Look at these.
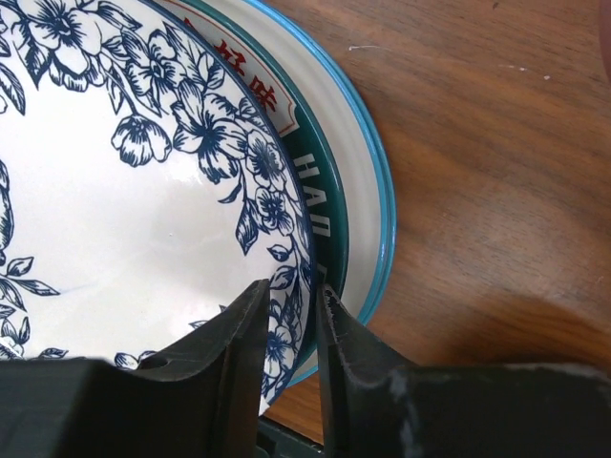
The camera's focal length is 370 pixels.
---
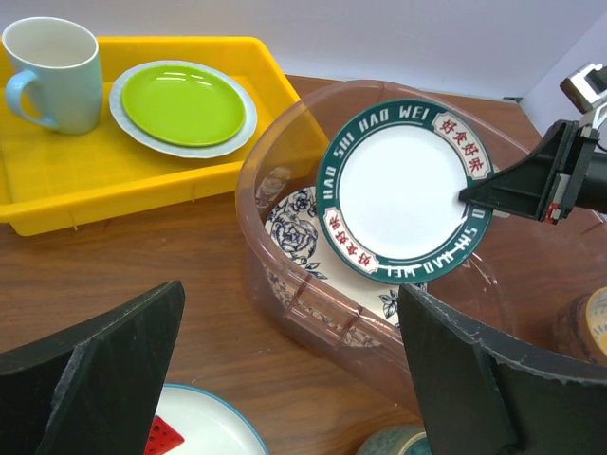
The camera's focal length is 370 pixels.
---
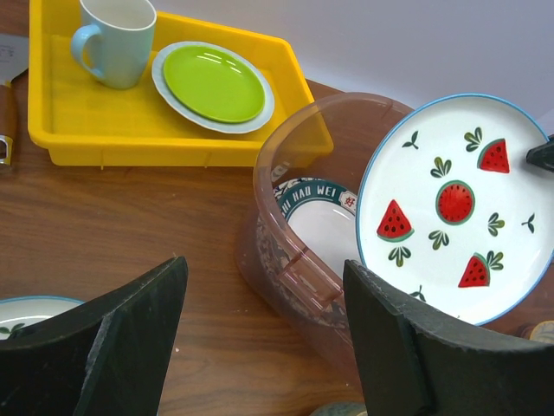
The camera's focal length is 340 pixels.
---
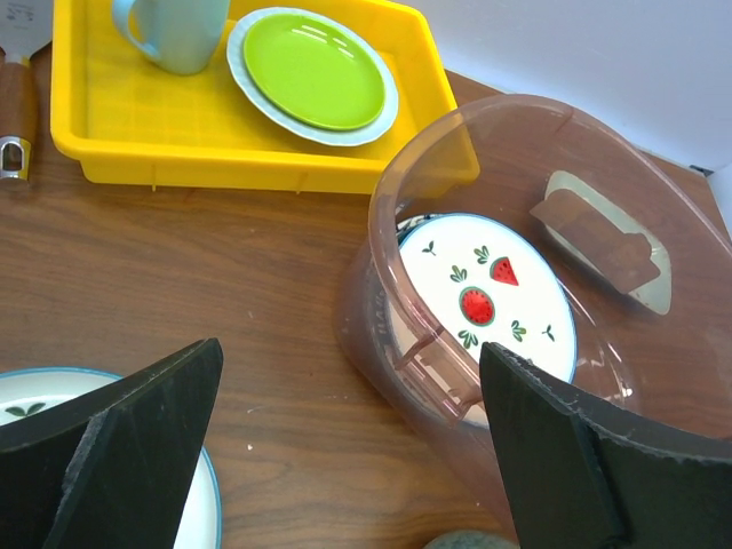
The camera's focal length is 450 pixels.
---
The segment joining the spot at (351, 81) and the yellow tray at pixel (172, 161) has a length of 0.23 m.
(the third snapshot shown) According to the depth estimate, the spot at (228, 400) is 0.34 m from the camera.
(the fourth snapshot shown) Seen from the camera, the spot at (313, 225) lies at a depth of 0.43 m.
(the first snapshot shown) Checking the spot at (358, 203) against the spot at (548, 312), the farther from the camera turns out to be the spot at (548, 312).
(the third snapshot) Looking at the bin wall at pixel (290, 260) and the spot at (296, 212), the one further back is the spot at (296, 212).
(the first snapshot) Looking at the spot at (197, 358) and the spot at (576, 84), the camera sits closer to the spot at (197, 358).
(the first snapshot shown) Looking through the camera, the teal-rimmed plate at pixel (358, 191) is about 0.15 m away.
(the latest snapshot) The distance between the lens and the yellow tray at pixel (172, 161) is 0.33 m.
